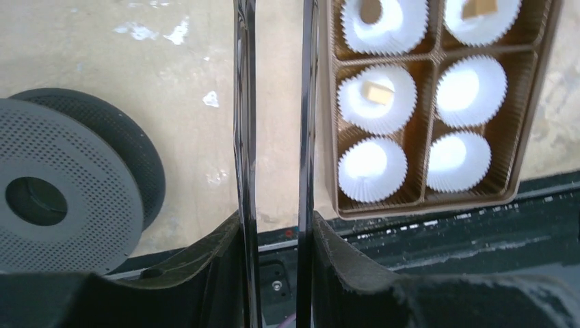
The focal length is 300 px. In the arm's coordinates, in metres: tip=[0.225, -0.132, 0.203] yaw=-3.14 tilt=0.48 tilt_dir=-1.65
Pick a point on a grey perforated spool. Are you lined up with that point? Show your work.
Grey perforated spool: at (53, 152)
Spot straight below the gripper: (278, 124)
Offset right in the picture ≈ -0.203 m
Offset up in the picture ≈ -0.010 m
Picture right, in the arm's axes = (cos(yaw), sin(yaw)) = (cos(-3.14), sin(-3.14)) = (-1.000, -0.002)
Picture up, in the arm's axes = (-sin(yaw), cos(yaw)) = (0.002, -1.000)
Move = offset right · picture right + offset up · picture up = -0.203 · (-1.000, -0.002) + (-0.010) · (0.002, -1.000) = (0.203, 0.010) m
Target = tip + move = (0.225, -0.132) + (0.203, 0.010) = (0.428, -0.122) m
Length of the move = √(0.203² + 0.010²) = 0.203 m
Lined up (within 0.02 m)? 0.203 ≥ 0.02, so no
